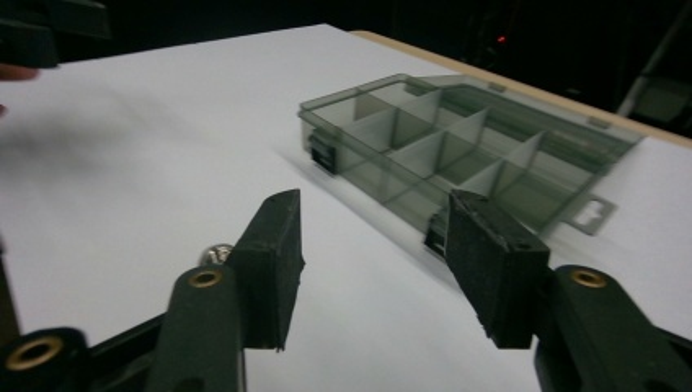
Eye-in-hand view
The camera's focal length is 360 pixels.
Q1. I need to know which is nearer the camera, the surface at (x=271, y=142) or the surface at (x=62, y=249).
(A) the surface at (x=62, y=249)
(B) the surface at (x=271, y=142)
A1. A

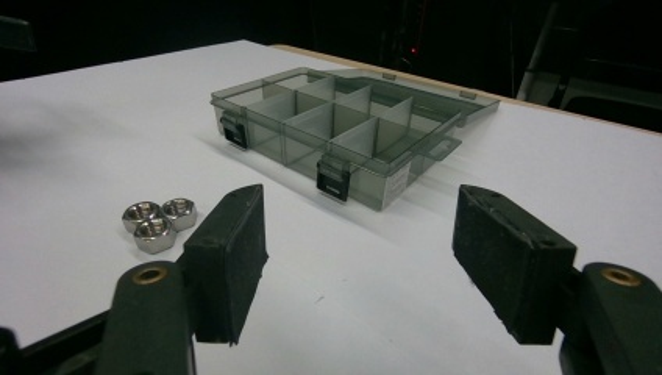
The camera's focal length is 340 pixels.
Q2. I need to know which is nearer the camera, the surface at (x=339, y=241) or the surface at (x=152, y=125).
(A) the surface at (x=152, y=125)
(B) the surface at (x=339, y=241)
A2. B

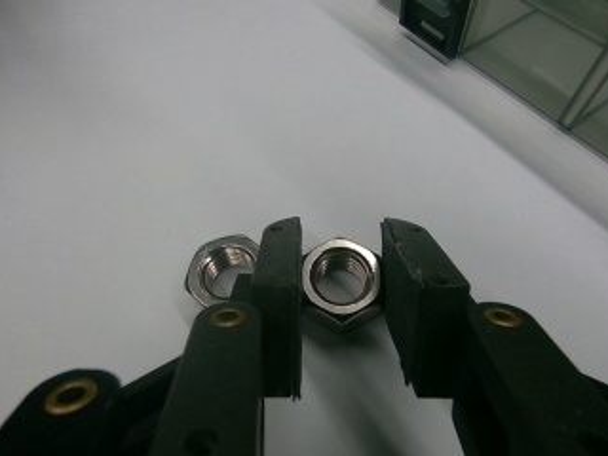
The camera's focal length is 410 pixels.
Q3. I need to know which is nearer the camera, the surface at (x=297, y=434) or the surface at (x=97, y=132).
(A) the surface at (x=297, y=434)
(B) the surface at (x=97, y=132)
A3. A

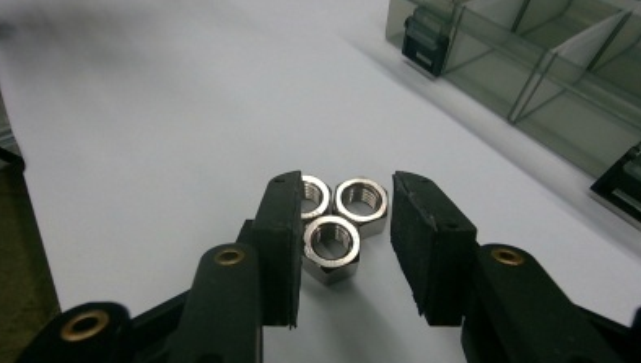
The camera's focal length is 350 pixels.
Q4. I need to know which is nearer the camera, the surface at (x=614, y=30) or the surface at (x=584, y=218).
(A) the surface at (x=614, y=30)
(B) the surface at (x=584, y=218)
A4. B

